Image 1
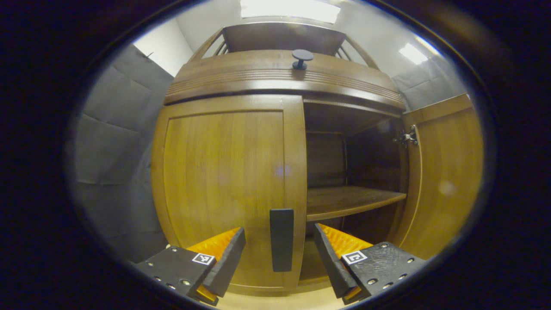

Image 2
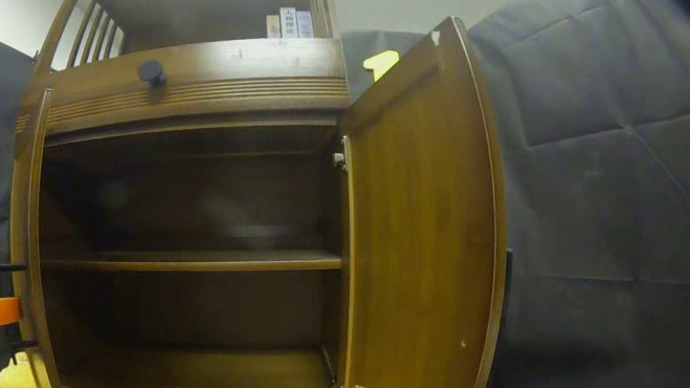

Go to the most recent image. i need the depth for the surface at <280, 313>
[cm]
72.1 cm.
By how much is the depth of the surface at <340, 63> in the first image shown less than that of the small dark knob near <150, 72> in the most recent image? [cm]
17.6 cm.
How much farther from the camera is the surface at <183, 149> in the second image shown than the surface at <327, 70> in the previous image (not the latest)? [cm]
35.8 cm.
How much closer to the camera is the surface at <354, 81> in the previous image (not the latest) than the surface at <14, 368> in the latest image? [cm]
14.0 cm.
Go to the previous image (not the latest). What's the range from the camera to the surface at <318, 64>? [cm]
19.6 cm.
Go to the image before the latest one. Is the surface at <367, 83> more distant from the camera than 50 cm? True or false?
False.
